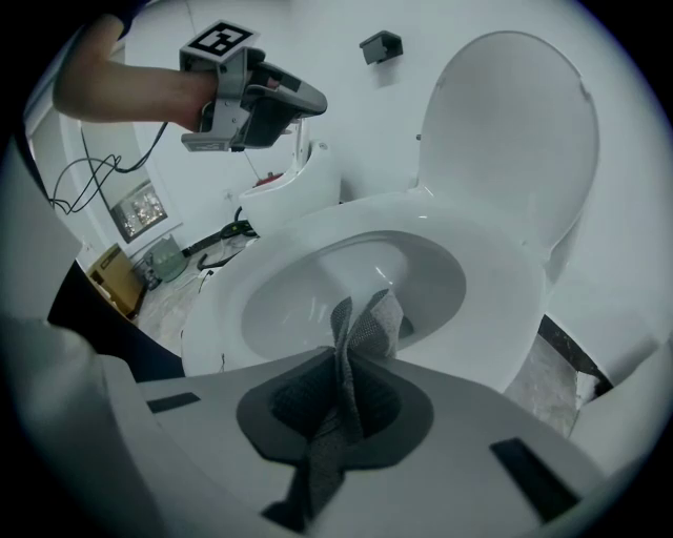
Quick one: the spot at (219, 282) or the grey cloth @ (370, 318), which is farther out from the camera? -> The spot at (219, 282) is farther.
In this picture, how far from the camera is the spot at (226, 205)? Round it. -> 140 centimetres, roughly.
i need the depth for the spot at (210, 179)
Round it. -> 121 centimetres.
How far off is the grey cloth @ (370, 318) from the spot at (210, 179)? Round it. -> I get 195 centimetres.
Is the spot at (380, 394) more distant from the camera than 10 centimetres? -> Nope
